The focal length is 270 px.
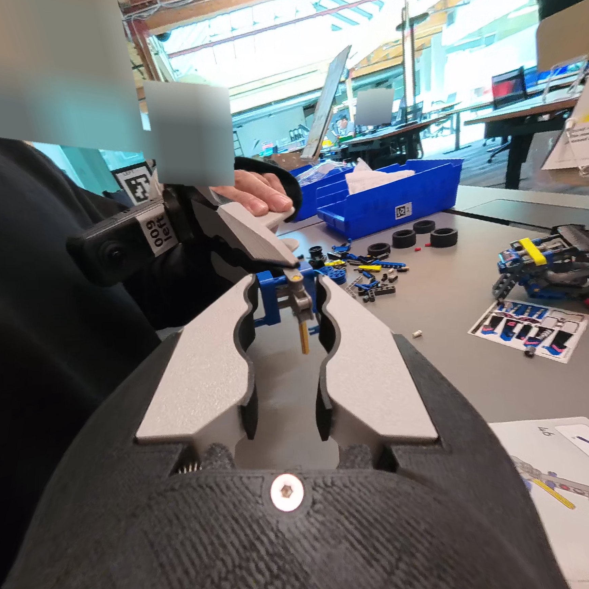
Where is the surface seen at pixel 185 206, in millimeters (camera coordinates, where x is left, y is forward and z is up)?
(84, 211, 67)

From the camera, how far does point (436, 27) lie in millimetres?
4819

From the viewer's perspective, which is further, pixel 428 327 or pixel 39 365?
pixel 428 327

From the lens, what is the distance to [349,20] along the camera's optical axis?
4.905 m

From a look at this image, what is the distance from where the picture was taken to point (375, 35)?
4.919 m

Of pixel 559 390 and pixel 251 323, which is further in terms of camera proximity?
pixel 559 390

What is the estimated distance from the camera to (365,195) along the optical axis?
593 millimetres

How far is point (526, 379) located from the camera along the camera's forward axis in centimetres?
24.1

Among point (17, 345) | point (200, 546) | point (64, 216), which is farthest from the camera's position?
point (64, 216)

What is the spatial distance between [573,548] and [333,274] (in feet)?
1.274

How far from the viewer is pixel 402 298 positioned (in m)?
0.394

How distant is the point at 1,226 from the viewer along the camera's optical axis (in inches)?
7.67

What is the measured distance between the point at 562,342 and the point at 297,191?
29.0cm

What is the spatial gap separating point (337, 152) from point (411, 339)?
4.432m

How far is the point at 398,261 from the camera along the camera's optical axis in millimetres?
497

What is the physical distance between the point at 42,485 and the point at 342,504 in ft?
0.698

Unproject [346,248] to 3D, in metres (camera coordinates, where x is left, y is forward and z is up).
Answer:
(-0.112, 0.600, 0.100)

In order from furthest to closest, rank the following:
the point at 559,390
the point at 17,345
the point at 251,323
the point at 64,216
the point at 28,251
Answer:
the point at 64,216 > the point at 559,390 > the point at 28,251 > the point at 17,345 > the point at 251,323

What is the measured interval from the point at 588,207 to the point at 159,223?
2.250 ft

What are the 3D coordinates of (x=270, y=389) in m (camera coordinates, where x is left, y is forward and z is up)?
(0.027, 0.302, -0.106)

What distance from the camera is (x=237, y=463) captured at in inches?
9.28

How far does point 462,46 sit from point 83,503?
6.712 m

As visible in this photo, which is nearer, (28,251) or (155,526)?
(155,526)
